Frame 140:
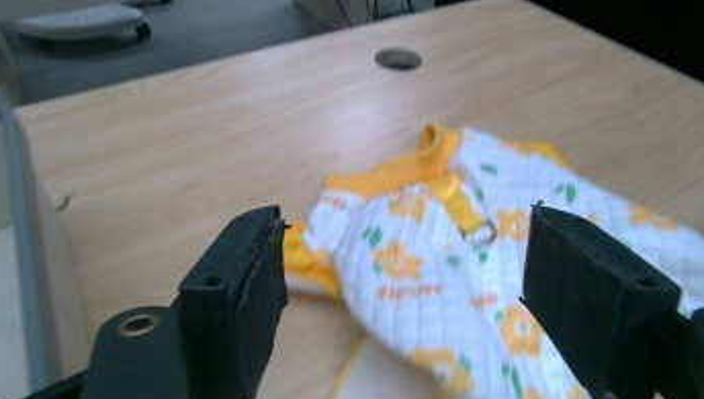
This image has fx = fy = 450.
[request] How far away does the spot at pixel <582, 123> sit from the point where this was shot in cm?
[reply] 38.9 cm
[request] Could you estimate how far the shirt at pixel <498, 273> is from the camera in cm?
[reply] 25.3 cm
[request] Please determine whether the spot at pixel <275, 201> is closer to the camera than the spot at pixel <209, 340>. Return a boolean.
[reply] false
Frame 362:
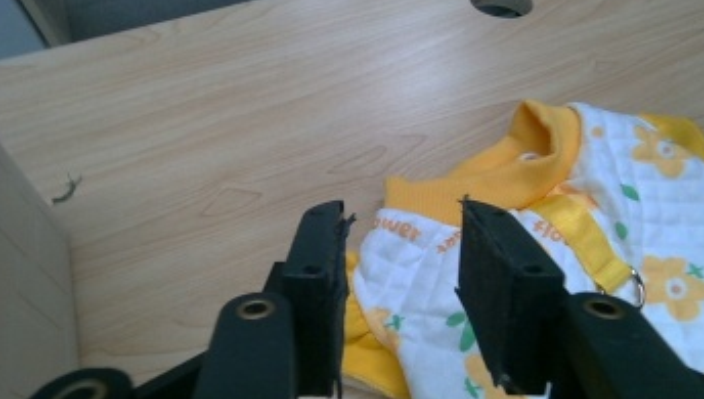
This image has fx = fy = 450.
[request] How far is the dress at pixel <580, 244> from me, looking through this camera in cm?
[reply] 18.9 cm
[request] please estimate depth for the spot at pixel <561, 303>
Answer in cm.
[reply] 7.3 cm
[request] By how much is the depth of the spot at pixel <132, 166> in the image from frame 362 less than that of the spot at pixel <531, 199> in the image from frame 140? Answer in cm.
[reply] 5.0 cm
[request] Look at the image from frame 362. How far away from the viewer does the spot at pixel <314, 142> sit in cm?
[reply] 25.5 cm
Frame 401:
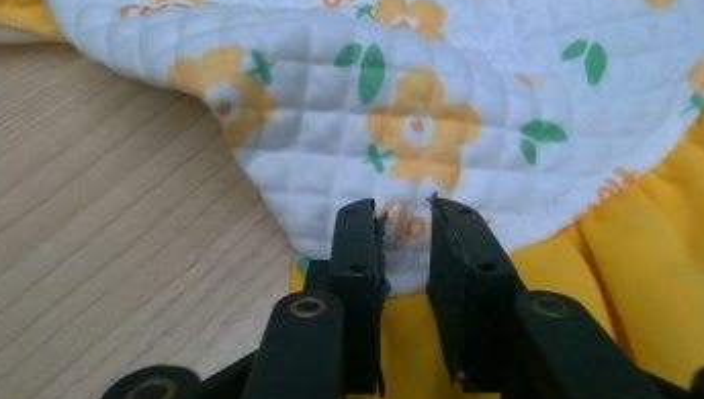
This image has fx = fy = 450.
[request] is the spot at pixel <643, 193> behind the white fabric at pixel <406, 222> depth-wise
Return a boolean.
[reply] true
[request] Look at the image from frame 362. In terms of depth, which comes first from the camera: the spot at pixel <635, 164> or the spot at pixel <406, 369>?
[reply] the spot at pixel <406, 369>
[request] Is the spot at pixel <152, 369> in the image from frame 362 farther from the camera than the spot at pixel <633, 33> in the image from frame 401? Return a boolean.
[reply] true
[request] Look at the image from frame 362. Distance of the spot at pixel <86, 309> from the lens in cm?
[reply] 19.3 cm
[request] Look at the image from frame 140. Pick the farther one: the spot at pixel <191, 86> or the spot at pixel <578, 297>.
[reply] the spot at pixel <191, 86>
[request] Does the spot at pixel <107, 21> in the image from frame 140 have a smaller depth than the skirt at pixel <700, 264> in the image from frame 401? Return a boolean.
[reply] false
